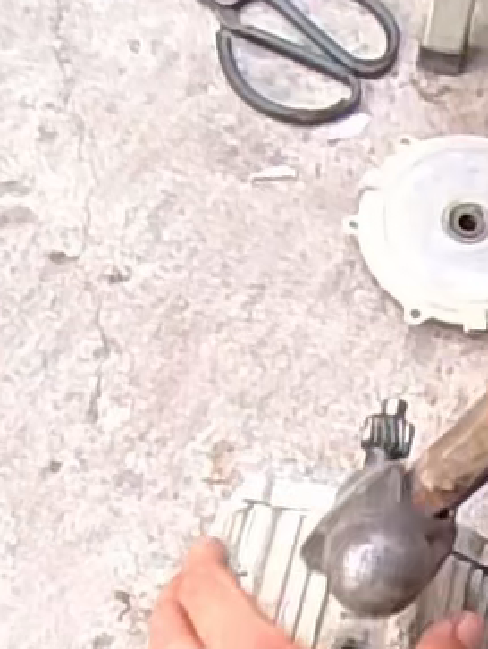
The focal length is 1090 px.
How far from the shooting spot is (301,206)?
2.123 ft

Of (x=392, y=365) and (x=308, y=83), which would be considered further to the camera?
(x=308, y=83)

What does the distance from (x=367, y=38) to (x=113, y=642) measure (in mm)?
403

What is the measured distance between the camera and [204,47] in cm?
69.0

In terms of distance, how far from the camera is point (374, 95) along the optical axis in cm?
68.1

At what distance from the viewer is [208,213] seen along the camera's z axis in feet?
2.112

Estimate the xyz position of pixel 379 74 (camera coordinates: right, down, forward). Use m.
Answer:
(0.085, -0.156, 0.686)

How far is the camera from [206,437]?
585 mm

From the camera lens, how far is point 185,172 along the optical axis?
2.147 ft

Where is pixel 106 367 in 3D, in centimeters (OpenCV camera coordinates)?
(-7.6, 2.4, 60.3)

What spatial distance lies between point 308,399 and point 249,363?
0.127 feet

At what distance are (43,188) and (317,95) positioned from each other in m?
0.177

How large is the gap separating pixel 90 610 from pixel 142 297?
17.8 centimetres

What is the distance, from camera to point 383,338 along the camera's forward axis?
24.09 inches

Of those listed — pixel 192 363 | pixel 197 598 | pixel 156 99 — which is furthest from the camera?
pixel 156 99

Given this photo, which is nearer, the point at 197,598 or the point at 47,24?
the point at 197,598

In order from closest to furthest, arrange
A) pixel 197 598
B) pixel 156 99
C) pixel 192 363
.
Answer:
pixel 197 598 → pixel 192 363 → pixel 156 99

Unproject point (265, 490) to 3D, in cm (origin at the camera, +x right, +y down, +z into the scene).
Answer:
(0.9, 6.9, 44.6)

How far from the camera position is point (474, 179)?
2.077 feet

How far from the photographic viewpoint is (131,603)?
0.545 meters

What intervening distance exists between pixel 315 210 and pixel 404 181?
0.055 meters

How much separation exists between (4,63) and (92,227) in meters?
0.130

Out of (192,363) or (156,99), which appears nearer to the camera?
(192,363)
